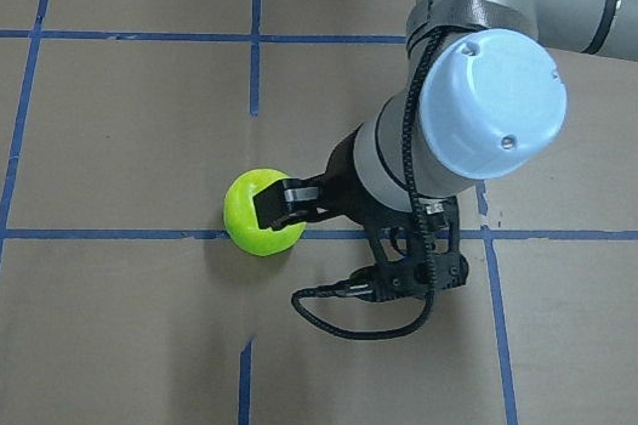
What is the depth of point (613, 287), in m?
0.842
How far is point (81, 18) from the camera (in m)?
0.980
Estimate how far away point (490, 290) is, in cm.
83.3
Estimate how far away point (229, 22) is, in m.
0.983
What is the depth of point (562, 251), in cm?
86.2
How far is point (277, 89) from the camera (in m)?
0.940
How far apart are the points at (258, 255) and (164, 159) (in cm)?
15.2
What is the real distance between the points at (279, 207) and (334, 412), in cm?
25.1
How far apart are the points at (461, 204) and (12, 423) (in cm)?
47.4
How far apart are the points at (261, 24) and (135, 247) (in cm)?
29.9
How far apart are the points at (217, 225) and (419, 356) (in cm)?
23.6
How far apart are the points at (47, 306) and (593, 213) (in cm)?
55.6
